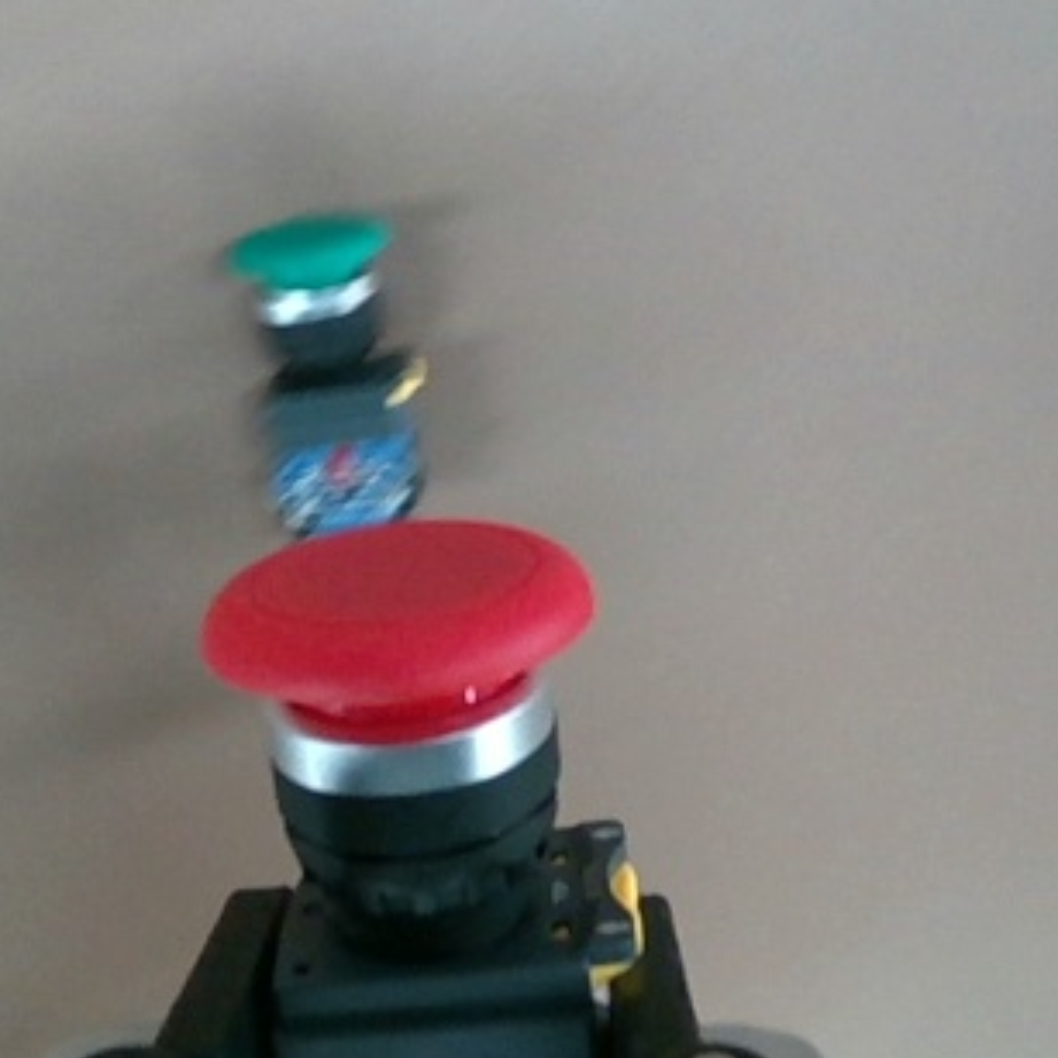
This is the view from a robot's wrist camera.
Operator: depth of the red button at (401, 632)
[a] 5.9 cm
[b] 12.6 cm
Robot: b
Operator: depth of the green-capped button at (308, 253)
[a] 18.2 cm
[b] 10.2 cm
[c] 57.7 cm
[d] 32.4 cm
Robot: d
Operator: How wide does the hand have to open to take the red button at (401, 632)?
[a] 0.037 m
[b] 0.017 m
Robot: a
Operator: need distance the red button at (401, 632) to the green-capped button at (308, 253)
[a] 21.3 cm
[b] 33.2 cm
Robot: a
